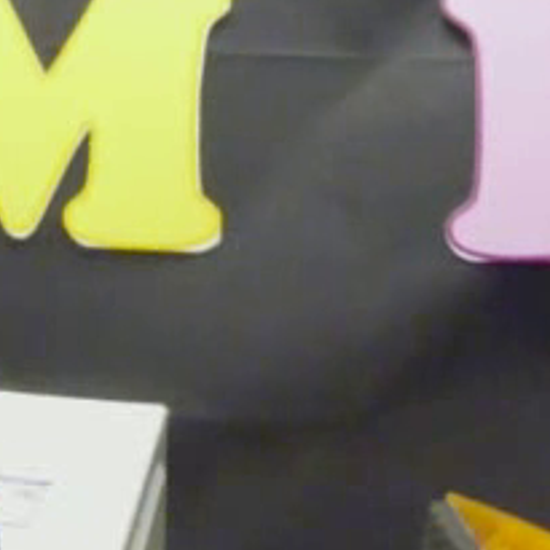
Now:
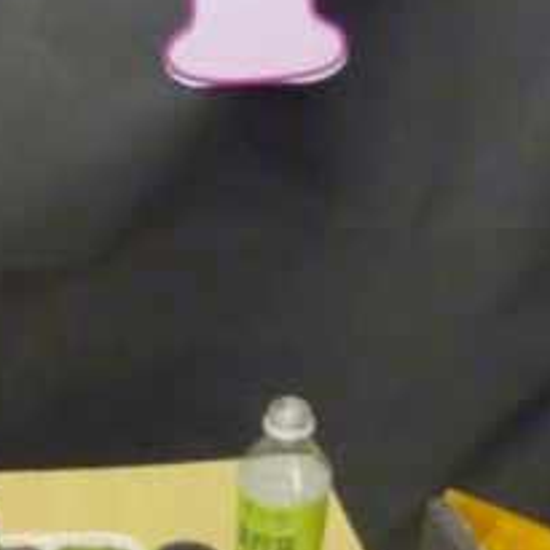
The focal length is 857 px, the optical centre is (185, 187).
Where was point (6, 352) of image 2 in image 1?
[266, 502]
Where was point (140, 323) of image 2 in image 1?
[394, 482]
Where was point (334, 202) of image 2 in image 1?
out of view
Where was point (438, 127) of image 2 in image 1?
out of view
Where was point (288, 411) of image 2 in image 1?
out of view
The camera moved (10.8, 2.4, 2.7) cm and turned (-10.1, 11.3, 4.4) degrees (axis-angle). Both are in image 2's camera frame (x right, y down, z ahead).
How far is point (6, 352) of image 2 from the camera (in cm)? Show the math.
Match in image 1: (266, 502)
Lens distortion: too large to triangulate
Depth ≈ 82.4 cm
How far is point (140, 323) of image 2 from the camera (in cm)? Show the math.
Match in image 1: (394, 482)
Lens distortion: too large to triangulate
Depth ≈ 83.7 cm
